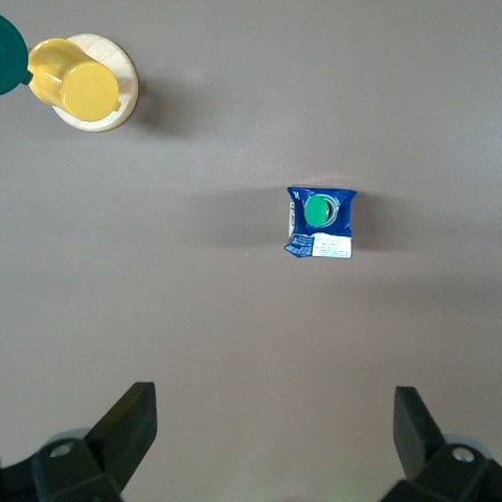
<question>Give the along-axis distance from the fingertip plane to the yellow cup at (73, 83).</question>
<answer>roughly 28.2 cm</answer>
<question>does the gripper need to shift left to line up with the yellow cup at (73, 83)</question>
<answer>yes</answer>
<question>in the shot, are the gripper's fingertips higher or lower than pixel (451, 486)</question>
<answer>higher</answer>
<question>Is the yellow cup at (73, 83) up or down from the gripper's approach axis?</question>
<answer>up</answer>
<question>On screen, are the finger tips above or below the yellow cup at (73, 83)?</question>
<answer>below</answer>
